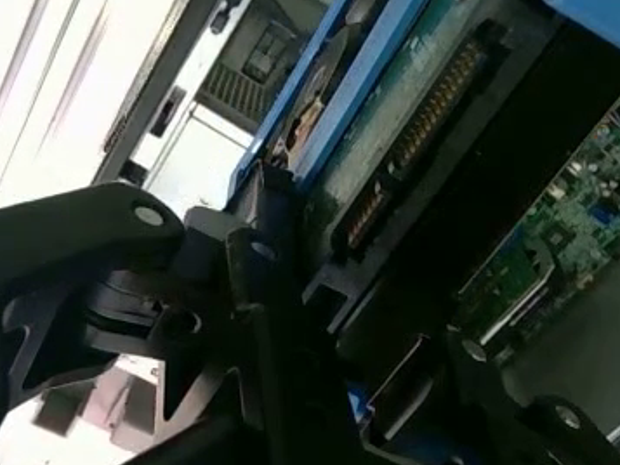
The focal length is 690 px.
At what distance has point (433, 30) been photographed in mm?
127

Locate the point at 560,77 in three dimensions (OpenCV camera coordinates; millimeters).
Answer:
(38, -23, 107)

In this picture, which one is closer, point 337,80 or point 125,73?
point 337,80

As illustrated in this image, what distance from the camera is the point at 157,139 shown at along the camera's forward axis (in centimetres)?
32.4

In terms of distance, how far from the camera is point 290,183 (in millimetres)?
159

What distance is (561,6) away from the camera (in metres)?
0.099

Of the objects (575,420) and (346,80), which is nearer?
(575,420)

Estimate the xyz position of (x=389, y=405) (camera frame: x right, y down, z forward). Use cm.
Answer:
(1.5, 3.2, 12.6)

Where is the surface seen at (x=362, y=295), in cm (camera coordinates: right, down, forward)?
(0.9, 1.2, 12.6)

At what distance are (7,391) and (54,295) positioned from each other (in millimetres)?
25

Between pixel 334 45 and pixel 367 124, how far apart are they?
2.25 inches

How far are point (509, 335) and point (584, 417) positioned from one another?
0.455m

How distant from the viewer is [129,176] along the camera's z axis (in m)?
0.333

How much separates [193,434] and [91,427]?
2.022 feet

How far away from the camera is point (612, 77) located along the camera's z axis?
106 millimetres

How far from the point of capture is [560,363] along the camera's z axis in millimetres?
517

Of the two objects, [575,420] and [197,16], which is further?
[197,16]

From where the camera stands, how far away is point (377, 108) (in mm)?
137

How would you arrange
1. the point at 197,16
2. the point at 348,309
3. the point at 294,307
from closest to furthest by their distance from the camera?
the point at 294,307
the point at 348,309
the point at 197,16

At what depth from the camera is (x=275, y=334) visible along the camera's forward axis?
92mm

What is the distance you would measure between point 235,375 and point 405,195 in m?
0.046

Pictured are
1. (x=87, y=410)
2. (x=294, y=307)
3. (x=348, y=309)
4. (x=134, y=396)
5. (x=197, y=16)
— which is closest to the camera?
(x=294, y=307)

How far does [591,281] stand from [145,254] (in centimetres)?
49.6
